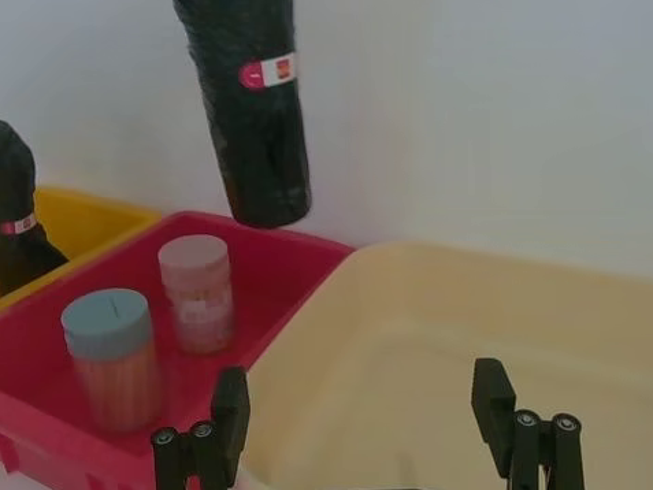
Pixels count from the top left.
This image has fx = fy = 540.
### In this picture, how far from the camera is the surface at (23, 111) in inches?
20.7 inches

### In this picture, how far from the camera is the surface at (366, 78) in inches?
15.2 inches

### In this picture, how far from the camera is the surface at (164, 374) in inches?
15.4 inches

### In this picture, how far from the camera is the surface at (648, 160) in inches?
13.3 inches

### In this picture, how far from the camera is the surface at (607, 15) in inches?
12.4 inches

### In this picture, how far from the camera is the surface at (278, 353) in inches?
12.2 inches

